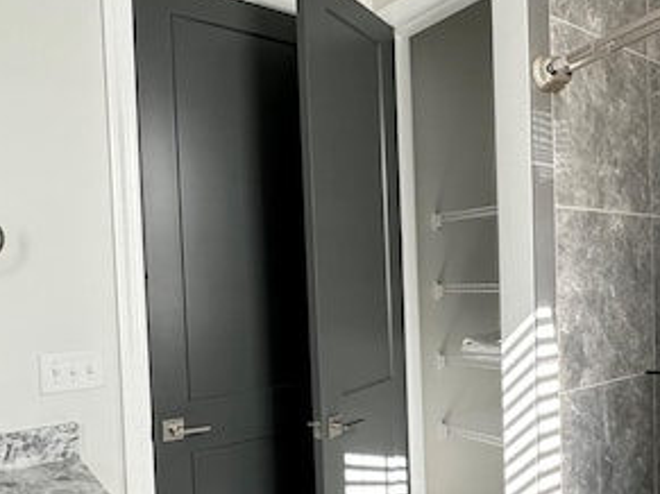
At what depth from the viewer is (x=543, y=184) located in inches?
58.4

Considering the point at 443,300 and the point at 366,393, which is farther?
the point at 443,300

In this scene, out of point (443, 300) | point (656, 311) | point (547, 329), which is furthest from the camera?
point (443, 300)

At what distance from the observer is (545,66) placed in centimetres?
149

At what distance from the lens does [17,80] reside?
1684mm

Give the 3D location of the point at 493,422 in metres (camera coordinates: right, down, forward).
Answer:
(0.66, 0.71, 2.08)

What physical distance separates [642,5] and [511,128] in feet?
2.69

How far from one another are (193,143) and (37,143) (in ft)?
1.37

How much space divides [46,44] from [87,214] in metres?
0.46

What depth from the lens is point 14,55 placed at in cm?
169

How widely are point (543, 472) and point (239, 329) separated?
107 centimetres

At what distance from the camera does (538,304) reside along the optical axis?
1447 millimetres

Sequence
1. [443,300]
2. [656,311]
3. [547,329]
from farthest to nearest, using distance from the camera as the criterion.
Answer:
[443,300]
[656,311]
[547,329]

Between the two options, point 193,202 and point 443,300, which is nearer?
point 193,202

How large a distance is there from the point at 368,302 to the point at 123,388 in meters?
0.79

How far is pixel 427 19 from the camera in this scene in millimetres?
2066

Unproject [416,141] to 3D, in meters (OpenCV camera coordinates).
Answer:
(0.39, -0.43, 2.33)

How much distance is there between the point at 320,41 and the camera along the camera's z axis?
181 centimetres

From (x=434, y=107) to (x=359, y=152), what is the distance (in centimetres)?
67

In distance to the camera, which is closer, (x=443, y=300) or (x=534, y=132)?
(x=534, y=132)

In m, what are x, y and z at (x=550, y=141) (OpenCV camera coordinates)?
(0.63, -0.29, 1.51)

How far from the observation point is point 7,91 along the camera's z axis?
1672 mm

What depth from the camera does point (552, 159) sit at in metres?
1.51
